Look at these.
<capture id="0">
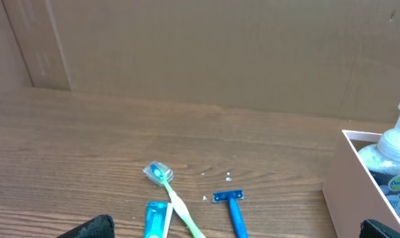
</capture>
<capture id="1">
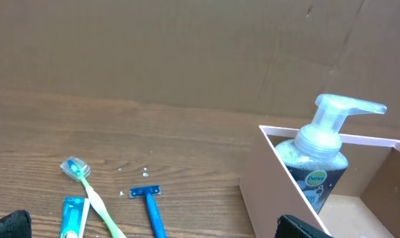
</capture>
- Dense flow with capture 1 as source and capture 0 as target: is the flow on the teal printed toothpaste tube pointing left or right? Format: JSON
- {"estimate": "right"}
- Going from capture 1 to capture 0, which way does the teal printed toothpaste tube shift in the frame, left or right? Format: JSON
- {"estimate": "right"}
